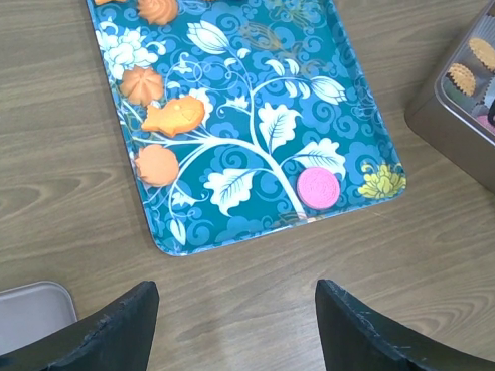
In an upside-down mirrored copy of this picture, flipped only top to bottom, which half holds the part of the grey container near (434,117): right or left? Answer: Right.
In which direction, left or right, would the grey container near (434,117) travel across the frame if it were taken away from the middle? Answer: Right.
